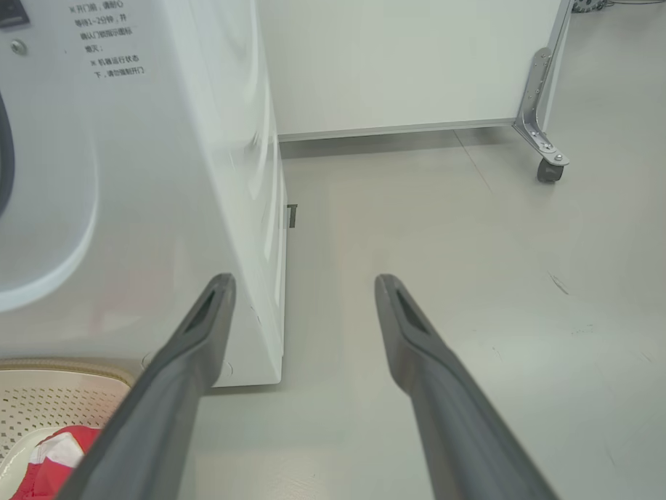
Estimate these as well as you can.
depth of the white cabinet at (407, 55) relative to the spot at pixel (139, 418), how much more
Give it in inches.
29.6
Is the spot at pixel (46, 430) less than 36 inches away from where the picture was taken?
Yes.
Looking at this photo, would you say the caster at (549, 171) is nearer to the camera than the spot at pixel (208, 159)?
No.
